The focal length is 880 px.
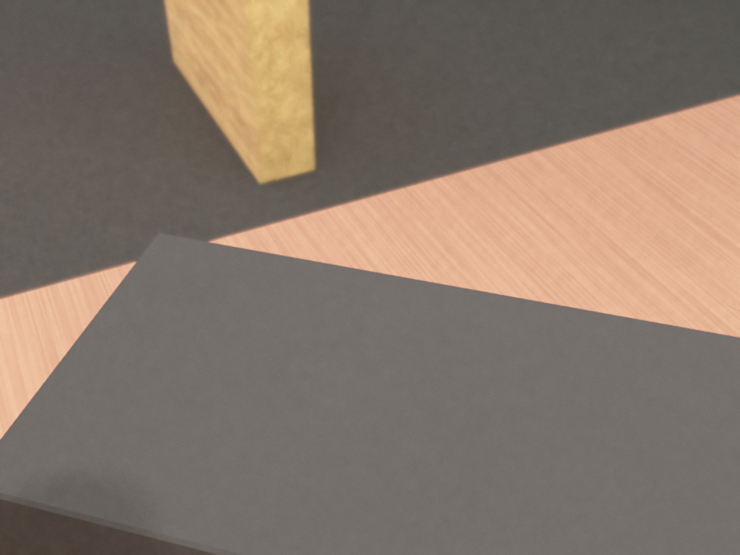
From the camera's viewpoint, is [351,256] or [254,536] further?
[351,256]

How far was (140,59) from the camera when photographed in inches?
79.35

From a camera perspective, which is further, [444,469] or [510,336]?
[510,336]

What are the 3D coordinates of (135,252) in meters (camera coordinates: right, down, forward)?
(-0.392, -0.042, 1.467)

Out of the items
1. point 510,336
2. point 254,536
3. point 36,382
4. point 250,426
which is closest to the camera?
point 254,536

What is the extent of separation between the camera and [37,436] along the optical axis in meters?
0.18

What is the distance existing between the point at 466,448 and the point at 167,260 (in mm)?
94

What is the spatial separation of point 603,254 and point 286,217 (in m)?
1.29

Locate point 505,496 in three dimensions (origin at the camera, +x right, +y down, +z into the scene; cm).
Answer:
(2.6, 4.3, 17.1)

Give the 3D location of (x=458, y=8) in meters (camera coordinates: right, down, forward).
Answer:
(0.227, -0.691, 2.250)

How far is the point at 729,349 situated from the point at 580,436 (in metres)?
0.05

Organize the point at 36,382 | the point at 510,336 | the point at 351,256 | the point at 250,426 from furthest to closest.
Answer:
1. the point at 351,256
2. the point at 36,382
3. the point at 510,336
4. the point at 250,426

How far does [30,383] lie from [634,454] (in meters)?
0.16

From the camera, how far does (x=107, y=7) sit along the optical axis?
224.0 cm

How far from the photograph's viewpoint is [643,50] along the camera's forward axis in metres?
2.07

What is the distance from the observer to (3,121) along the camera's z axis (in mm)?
1796

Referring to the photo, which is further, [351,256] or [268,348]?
[351,256]

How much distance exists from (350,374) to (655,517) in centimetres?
7.0

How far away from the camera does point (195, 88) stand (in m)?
1.88

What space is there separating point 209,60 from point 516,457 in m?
1.63

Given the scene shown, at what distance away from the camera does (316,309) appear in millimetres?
212

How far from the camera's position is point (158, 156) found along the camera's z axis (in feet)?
5.57

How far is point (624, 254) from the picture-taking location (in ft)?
0.92
